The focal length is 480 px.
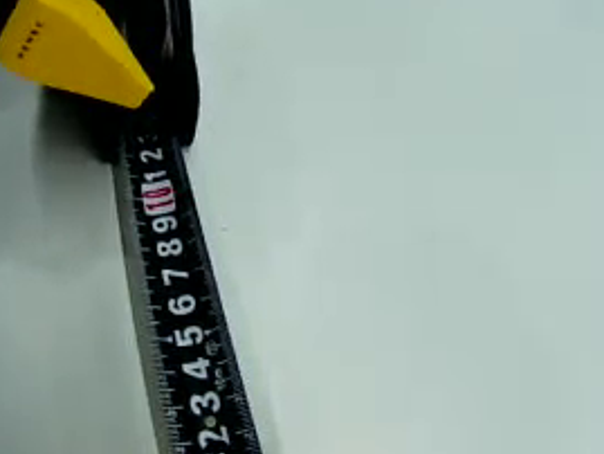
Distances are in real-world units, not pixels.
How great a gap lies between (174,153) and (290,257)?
0.053m

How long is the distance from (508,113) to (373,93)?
0.244 feet

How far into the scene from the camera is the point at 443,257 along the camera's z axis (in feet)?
0.559

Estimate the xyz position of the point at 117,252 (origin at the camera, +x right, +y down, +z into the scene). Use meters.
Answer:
(-0.062, 0.008, 0.152)

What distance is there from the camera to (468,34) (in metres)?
0.261

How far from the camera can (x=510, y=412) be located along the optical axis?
142 mm

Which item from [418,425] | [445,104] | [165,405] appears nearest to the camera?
[165,405]

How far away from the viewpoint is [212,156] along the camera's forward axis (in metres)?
0.179

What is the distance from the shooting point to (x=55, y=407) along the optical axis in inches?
4.74

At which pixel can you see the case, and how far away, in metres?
(140, 10), 0.138 metres

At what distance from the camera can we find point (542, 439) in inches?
5.46

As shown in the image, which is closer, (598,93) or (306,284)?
(306,284)

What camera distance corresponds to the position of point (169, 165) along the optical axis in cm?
15.5

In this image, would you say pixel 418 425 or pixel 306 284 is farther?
pixel 306 284

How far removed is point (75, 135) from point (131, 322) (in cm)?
8.7

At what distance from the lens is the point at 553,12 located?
1.033 feet

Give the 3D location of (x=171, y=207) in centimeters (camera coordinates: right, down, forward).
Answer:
(-4.0, -0.6, 14.5)

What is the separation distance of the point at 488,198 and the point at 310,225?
79 millimetres
